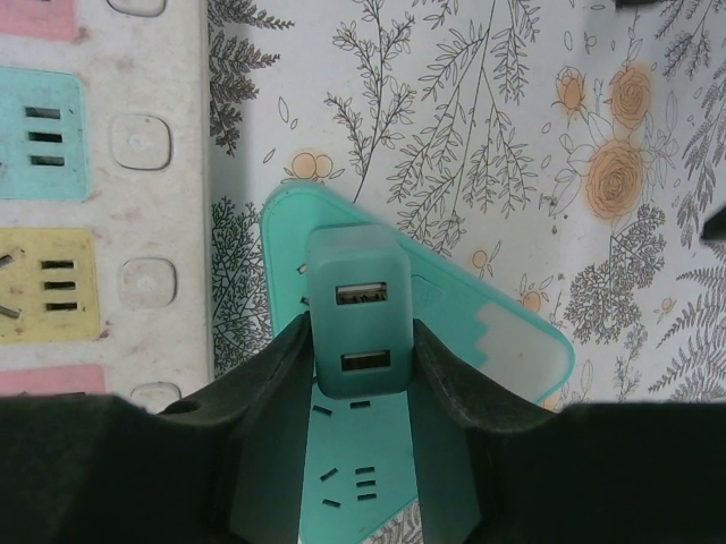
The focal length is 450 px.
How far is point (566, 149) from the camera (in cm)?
21.8
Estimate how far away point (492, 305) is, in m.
0.17
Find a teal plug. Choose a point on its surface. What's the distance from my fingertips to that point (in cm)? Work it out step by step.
Where the fingertips would meet: at (359, 327), depth ≈ 14.9 cm
Teal plug: at (357, 272), depth ≈ 11.2 cm
Ahead = object depth - fingertip depth = 11.2 - 14.9 = -3.7 cm
Right of the fingertips ≈ 0.0 cm
Down from the fingertips ≈ -1.9 cm
Total distance = √(ahead² + right² + down²) = √((-3.7)² + 0.0² + (-1.9)²) = 4.2 cm
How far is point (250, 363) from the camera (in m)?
0.10
